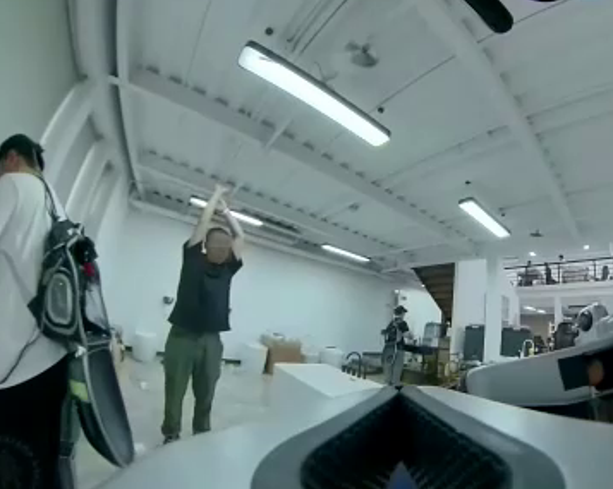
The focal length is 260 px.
From the viewpoint of this photo, the spot at pixel column 541, row 205 is two hundred thirty centimetres away.
Of the spot at pixel column 491, row 189 and the spot at pixel column 529, row 361, the lower depth value goes to the spot at pixel column 529, row 361.
Seen from the camera, the spot at pixel column 277, row 263 lies at a depth of five hundred thirty-eight centimetres.
The range from the camera to the spot at pixel column 510, row 165 is one hundred ninety-six centimetres.
